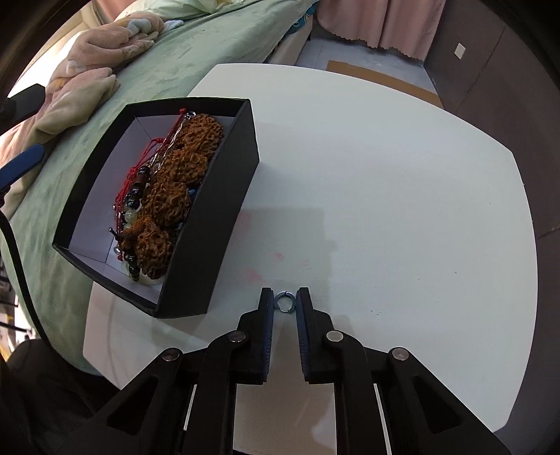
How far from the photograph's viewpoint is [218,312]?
12.5 centimetres

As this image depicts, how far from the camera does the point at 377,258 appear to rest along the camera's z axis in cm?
13.2

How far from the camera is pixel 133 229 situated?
93 millimetres

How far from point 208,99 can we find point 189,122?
0.058 ft

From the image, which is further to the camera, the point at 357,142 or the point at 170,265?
the point at 357,142

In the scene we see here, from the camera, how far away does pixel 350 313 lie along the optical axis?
12.3 centimetres

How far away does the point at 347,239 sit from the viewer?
13.6cm

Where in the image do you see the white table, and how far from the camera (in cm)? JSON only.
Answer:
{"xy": [385, 175], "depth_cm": 14.9}

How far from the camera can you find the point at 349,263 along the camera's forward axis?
0.132 metres

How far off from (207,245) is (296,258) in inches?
2.20

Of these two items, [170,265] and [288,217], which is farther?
[288,217]

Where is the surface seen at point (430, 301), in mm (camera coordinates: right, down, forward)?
(104, 43, 121)

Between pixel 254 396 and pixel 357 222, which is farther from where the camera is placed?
pixel 357 222

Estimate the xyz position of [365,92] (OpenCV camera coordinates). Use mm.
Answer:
(88, -158, 179)

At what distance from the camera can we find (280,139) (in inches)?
6.32

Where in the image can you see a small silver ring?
(284, 302)

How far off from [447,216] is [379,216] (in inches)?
2.62

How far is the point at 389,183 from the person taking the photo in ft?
0.483

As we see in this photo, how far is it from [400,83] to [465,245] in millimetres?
1220
